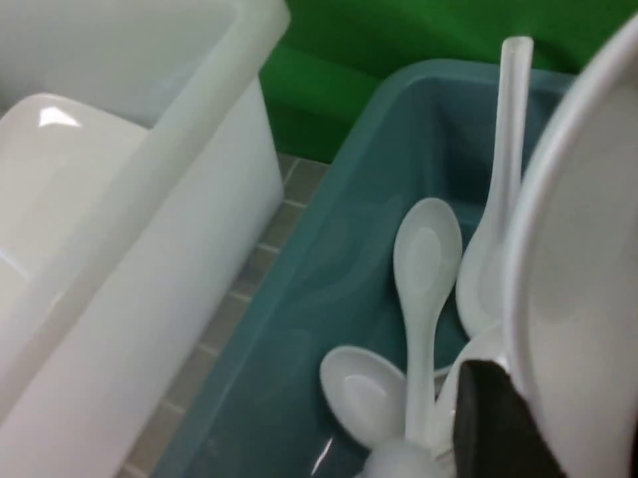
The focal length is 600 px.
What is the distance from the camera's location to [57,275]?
256 mm

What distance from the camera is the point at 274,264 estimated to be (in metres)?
0.290

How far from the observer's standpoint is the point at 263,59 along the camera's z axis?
32.5cm

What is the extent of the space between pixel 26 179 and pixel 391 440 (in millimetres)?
356

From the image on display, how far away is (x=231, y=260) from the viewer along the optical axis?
1.266ft

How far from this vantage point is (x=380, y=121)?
0.331 meters

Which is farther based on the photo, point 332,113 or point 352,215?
point 332,113

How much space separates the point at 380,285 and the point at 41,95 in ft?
1.127

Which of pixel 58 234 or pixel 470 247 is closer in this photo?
pixel 470 247

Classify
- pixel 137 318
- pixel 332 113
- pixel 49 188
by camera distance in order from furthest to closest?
1. pixel 49 188
2. pixel 332 113
3. pixel 137 318

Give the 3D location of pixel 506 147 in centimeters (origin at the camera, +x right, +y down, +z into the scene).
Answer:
(10.0, -4.9, 32.1)

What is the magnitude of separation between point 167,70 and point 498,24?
21.5cm

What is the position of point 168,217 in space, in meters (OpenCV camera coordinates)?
(-0.077, -0.011, 0.312)

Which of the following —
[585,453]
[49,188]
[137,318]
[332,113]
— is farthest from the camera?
[49,188]

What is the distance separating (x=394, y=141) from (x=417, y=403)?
5.68 inches

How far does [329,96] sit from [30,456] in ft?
0.849

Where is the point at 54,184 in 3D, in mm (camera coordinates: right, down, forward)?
(-199, -41, 464)

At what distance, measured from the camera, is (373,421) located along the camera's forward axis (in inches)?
11.43

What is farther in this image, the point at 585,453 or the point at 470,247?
the point at 470,247

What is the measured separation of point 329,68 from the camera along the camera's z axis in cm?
38.1

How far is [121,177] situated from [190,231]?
6.1 cm

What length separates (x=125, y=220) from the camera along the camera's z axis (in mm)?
275

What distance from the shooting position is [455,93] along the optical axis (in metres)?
0.330
